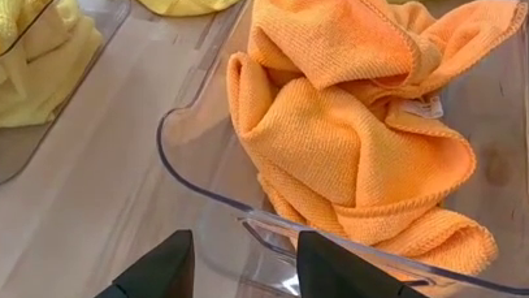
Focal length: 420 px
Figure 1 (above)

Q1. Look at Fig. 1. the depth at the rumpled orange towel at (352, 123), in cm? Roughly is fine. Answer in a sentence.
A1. In camera coordinates, the rumpled orange towel at (352, 123) has a depth of 25 centimeters.

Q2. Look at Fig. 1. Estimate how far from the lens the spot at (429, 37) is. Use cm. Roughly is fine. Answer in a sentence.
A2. The camera is separated from the spot at (429, 37) by 31 centimeters.

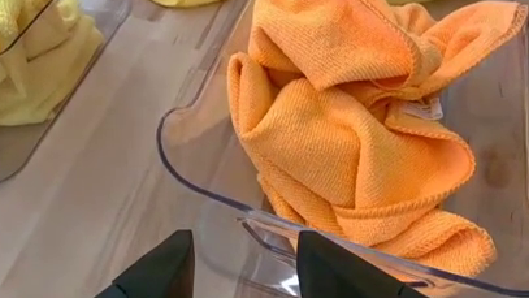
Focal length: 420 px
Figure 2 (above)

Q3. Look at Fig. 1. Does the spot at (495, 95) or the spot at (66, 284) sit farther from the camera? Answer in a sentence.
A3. Between the spot at (66, 284) and the spot at (495, 95), the one that lies farther from the camera is the spot at (495, 95).

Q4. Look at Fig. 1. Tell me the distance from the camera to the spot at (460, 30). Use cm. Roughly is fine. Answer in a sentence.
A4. The distance from the camera to the spot at (460, 30) is 30 centimeters.

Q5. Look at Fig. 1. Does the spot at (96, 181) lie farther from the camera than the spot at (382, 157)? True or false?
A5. true

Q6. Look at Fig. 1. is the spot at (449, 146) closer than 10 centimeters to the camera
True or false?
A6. false

